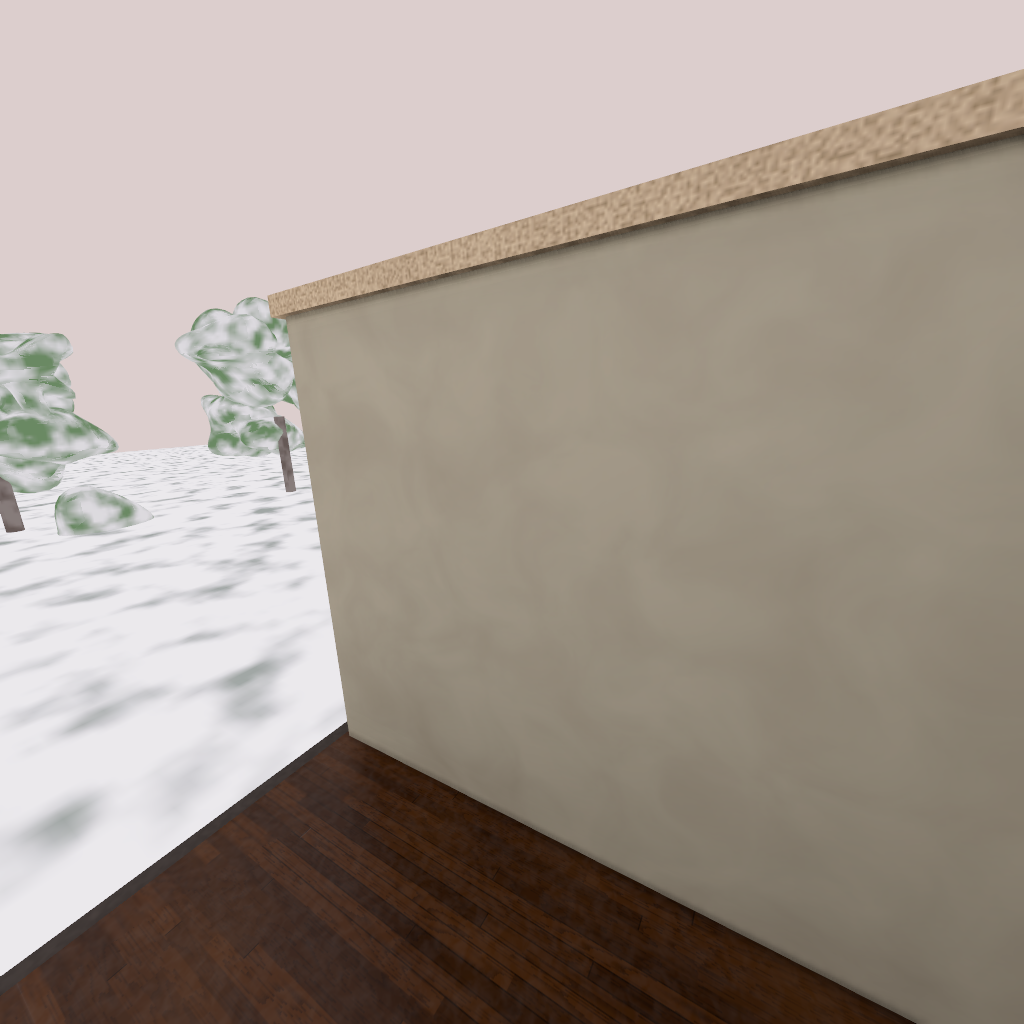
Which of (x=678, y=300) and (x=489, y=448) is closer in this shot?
(x=678, y=300)

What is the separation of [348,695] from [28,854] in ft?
6.630

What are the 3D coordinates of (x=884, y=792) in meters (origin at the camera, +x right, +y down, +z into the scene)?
(1.083, 0.816, 1.295)

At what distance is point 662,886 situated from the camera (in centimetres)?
177.9

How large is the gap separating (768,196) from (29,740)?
18.696 ft

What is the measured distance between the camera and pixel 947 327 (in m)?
1.020

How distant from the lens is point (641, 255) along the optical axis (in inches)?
51.84

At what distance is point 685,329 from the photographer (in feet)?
4.263

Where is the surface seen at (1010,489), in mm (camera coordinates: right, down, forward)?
(1147, -52, 1025)

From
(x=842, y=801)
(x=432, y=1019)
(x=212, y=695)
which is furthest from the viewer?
(x=212, y=695)

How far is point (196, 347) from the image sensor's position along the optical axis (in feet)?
36.634

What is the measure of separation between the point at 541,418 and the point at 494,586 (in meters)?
0.735

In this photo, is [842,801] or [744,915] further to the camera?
[744,915]

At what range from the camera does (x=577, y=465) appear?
157.0 centimetres

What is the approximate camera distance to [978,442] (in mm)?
1035

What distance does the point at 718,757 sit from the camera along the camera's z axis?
5.040 feet

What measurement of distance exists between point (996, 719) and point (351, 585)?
2.460 metres

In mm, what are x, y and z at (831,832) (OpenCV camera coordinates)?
(1002, 1005, 1397)

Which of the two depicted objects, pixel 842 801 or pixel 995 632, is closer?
pixel 995 632

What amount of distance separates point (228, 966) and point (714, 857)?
1.816m

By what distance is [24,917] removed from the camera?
7.354 ft

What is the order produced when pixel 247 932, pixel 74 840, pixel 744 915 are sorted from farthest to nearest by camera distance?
pixel 74 840, pixel 247 932, pixel 744 915

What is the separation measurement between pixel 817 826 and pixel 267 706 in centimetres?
392.9
